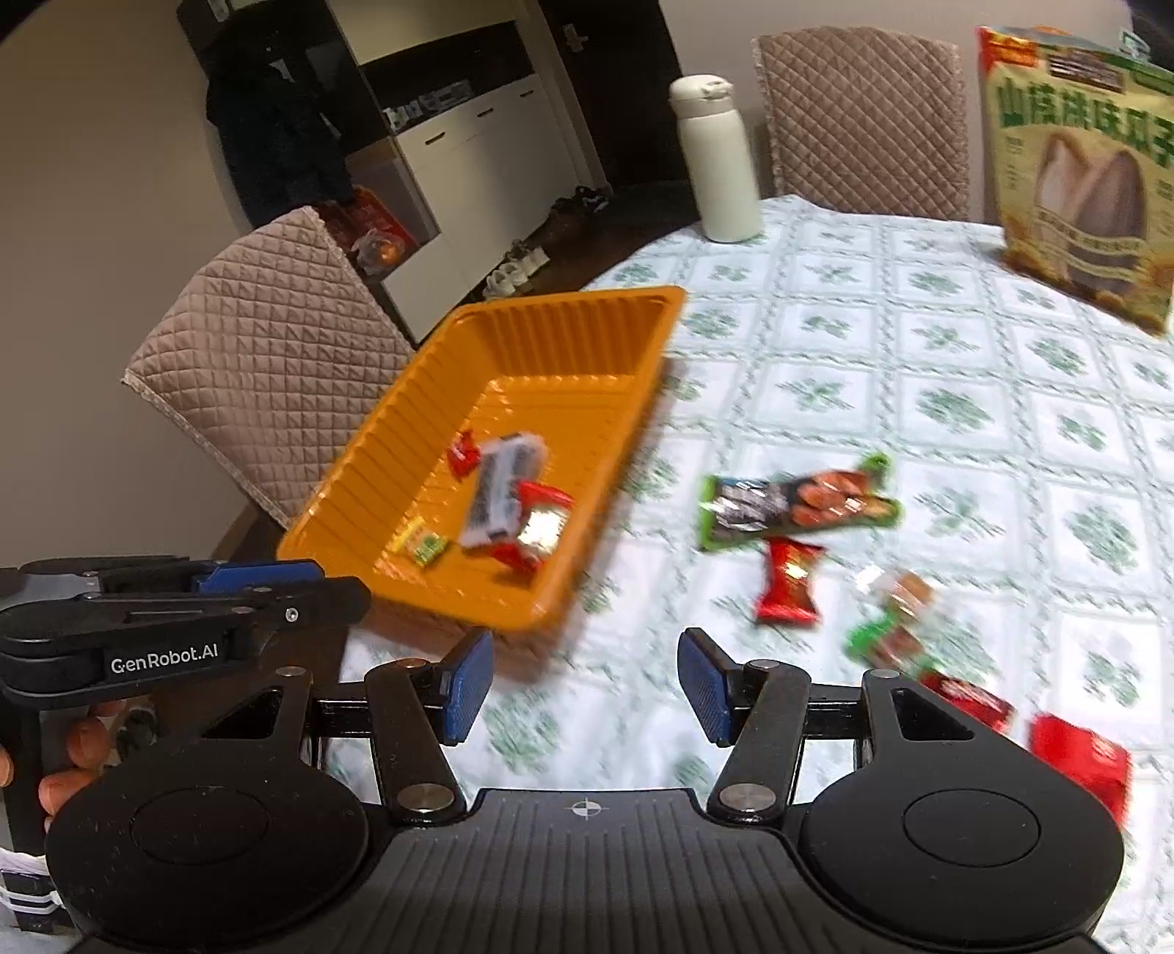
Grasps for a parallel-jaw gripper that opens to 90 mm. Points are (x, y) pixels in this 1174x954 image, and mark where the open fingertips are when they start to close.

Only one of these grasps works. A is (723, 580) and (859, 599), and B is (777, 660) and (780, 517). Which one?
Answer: A

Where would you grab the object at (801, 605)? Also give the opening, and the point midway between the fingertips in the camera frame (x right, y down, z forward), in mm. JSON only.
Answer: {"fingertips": [[744, 577], [837, 590]], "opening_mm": 50, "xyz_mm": [104, 39, 266]}

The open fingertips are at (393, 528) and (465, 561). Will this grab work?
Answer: No

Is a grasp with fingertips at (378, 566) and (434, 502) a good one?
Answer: No

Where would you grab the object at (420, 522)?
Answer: [[394, 582], [456, 517]]

